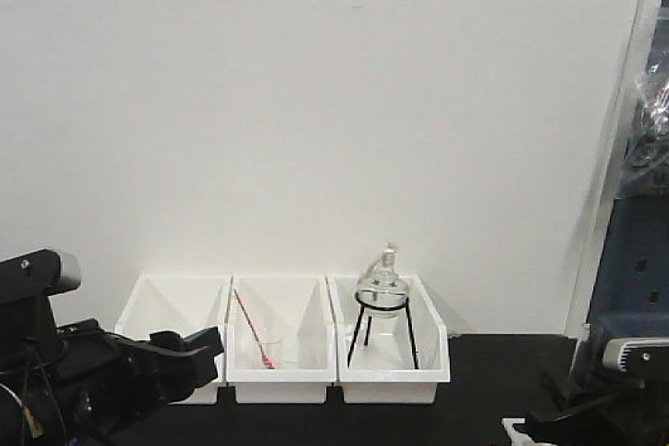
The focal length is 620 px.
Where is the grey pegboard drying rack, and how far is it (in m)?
(635, 292), 1.026 m
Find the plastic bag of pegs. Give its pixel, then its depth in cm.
(649, 160), 87.6 cm
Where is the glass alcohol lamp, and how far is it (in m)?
(383, 292), 0.943 m
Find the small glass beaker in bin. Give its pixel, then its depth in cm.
(271, 353), 99.3 cm
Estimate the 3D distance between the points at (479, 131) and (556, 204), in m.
0.180
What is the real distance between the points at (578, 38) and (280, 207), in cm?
49.8
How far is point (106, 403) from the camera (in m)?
0.361
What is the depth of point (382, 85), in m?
0.921
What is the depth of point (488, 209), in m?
1.005
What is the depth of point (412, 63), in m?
0.909
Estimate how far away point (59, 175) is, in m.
0.980
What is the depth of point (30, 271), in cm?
35.5
